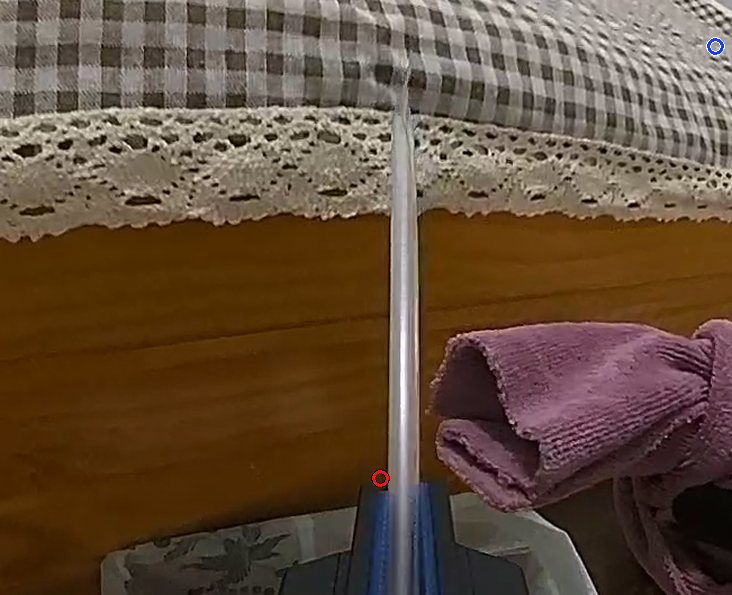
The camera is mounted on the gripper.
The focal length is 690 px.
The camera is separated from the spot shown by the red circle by 396 mm.
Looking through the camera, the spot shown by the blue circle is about 498 mm away.
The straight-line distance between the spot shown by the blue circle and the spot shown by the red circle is 436 mm.
